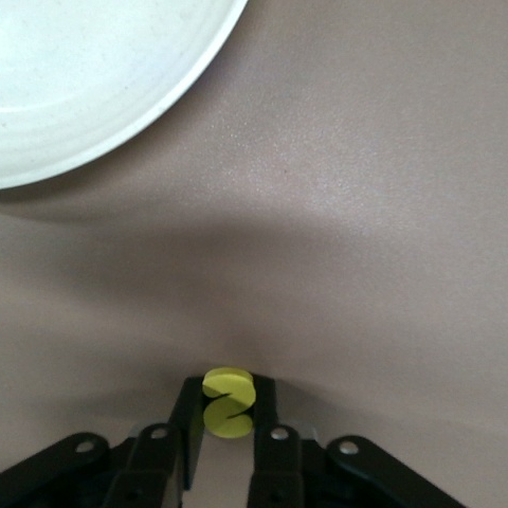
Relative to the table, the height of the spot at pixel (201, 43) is 2.0 cm.
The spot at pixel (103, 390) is 0.0 cm above the table.
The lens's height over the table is 15.3 cm.
